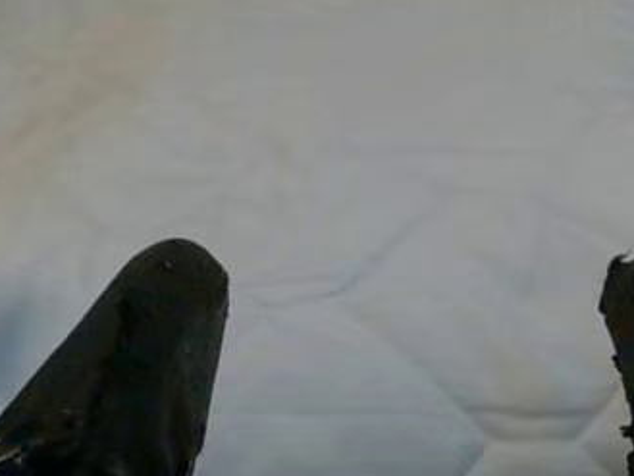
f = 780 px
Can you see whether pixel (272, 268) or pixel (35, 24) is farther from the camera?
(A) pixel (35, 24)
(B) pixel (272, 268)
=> (A) pixel (35, 24)
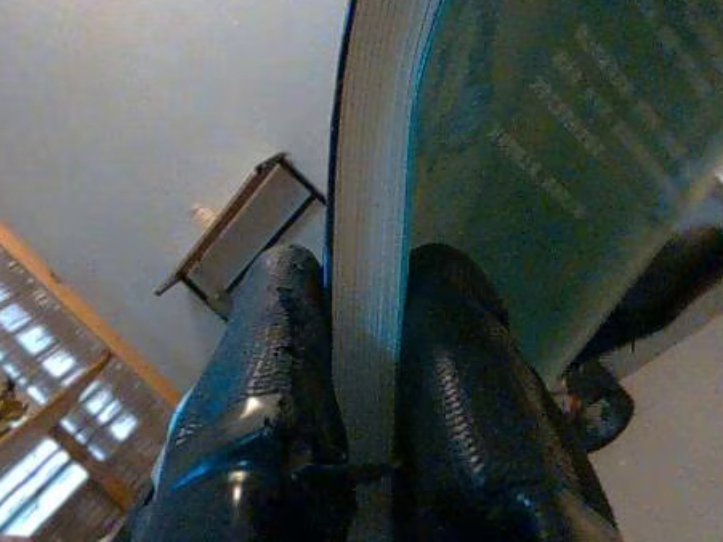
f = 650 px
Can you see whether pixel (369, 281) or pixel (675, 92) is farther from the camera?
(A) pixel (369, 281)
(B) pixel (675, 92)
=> (B) pixel (675, 92)
